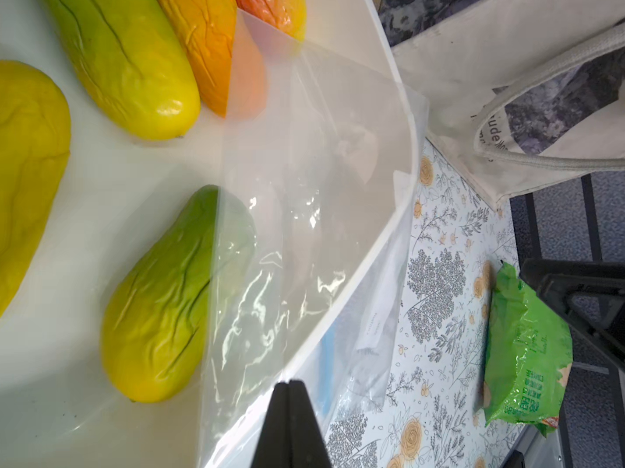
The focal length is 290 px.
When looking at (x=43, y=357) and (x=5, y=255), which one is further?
(x=43, y=357)

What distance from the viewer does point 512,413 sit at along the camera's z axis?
17.23 inches

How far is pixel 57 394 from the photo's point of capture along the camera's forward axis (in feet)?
0.48

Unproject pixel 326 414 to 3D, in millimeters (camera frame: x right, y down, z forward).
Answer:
(11, 150, 269)

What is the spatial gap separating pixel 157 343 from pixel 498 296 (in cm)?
50.8

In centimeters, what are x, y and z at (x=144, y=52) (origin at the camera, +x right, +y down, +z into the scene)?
(-8.5, -8.6, 14.0)

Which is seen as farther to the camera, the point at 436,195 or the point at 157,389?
the point at 436,195

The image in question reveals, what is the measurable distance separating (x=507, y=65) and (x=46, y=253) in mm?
404

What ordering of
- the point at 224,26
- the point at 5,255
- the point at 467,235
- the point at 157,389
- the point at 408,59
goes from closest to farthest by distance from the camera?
the point at 5,255 → the point at 157,389 → the point at 224,26 → the point at 408,59 → the point at 467,235

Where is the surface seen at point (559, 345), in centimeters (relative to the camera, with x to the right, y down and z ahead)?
(36.2, 15.4, 47.8)

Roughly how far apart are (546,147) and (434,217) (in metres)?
0.16

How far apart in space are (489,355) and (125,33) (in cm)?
55.5

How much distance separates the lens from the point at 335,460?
0.909 feet

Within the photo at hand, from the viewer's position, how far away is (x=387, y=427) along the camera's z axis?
0.33 metres

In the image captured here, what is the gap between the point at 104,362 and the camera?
0.14 meters

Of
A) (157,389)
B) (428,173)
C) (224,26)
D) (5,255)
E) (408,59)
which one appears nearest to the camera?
(5,255)

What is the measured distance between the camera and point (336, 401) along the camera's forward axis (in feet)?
0.91

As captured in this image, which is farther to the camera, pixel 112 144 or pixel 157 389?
pixel 112 144

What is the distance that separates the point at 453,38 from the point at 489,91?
2.82 inches

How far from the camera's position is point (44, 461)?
0.14 meters

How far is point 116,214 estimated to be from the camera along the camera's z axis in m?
0.17

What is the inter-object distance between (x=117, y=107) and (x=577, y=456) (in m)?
0.96

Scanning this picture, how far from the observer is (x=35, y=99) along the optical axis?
12.0cm
